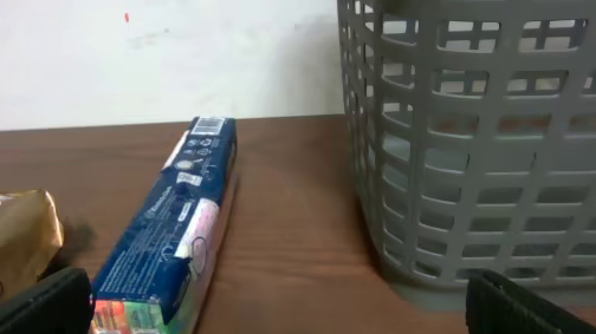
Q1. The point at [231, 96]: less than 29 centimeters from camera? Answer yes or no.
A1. No.

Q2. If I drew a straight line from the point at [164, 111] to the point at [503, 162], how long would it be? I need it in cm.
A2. Straight line: 53.0 centimeters.

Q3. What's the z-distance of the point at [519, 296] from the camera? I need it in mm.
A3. Its depth is about 79 millimeters.

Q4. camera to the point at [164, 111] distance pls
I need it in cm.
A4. It's 61.6 centimeters away.

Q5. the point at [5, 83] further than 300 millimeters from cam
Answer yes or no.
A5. Yes.

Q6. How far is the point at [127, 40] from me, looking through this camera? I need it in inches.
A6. It's about 21.9 inches away.

